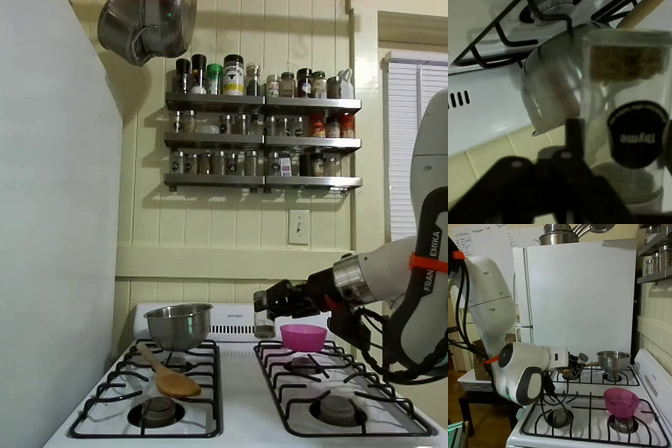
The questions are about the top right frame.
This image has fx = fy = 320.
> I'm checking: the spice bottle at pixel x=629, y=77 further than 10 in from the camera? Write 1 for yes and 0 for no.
0
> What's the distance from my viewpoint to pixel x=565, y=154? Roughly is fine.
~5 in
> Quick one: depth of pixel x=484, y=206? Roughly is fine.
~4 in
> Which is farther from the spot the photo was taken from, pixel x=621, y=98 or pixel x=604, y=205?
Pixel x=621, y=98
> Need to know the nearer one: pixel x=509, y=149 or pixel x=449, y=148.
Pixel x=449, y=148
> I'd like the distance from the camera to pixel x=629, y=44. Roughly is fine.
~5 in
